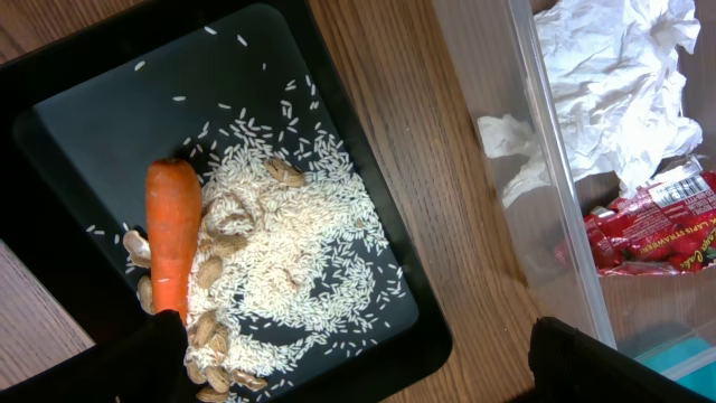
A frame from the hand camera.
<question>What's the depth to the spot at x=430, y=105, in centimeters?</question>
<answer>24.2 centimeters</answer>
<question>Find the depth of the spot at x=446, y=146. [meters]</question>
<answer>0.252 meters</answer>
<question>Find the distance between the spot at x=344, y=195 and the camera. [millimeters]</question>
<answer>246 millimeters</answer>
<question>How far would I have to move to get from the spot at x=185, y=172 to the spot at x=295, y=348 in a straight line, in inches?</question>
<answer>6.0 inches</answer>
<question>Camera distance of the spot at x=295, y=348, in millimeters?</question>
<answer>272 millimeters</answer>
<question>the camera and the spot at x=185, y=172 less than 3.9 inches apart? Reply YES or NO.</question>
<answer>NO</answer>
